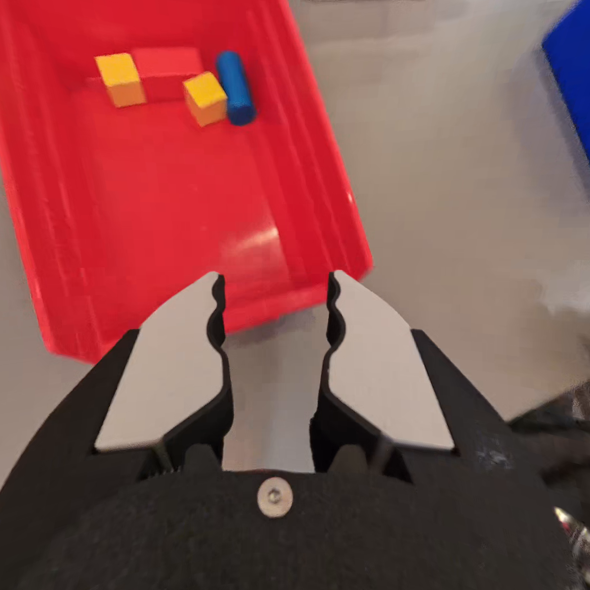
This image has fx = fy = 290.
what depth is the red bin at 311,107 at 22.9 cm, roughly.
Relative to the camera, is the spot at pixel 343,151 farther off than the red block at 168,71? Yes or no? Yes.
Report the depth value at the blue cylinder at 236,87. About 28.5 cm.
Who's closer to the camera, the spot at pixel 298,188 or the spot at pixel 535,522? The spot at pixel 535,522 is in front.
